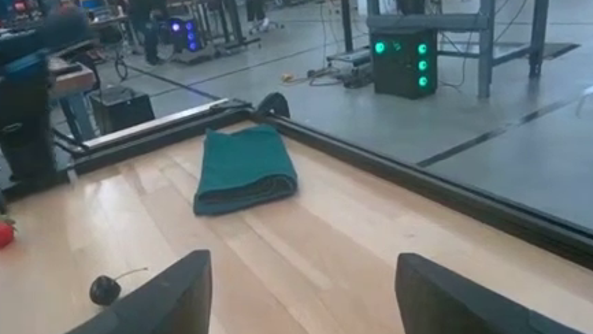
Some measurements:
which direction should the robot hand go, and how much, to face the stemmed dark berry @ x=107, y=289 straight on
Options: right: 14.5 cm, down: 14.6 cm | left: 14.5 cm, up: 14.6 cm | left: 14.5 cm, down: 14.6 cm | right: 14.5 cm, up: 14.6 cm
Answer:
left: 14.5 cm, down: 14.6 cm
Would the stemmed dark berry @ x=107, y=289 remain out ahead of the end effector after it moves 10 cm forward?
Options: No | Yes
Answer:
Yes
